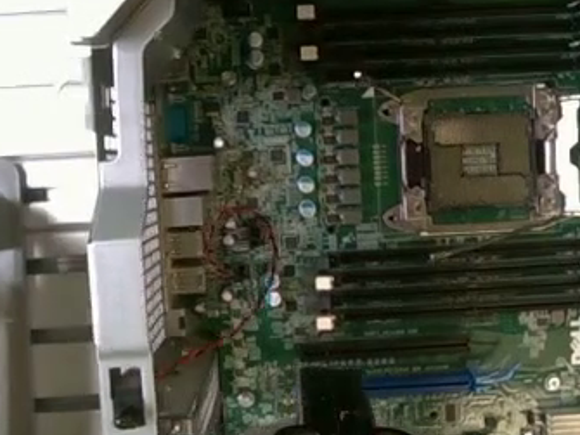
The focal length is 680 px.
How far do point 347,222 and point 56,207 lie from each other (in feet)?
0.531

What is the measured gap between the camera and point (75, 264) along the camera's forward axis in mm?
379

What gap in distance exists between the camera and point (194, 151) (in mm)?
351

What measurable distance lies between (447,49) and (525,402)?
19.2 centimetres

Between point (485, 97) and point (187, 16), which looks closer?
point (187, 16)

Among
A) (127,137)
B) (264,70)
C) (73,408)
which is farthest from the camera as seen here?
(73,408)

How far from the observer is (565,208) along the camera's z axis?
352 mm

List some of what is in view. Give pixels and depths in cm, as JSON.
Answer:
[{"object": "motherboard", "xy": [452, 302], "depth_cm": 36.0}]

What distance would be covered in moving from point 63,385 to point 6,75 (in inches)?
6.94

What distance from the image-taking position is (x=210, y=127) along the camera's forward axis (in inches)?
13.93

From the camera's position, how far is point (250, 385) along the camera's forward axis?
36.5 cm

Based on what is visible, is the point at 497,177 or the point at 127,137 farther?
the point at 497,177

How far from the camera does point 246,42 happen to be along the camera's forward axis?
35.2 centimetres

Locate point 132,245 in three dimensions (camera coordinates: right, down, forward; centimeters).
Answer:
(-4.8, 0.8, 20.6)

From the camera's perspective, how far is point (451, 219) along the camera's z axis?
0.359 meters

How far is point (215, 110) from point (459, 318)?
0.168m

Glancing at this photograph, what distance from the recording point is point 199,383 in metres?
0.295

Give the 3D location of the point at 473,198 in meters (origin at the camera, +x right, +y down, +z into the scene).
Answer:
(0.096, -0.010, 0.357)
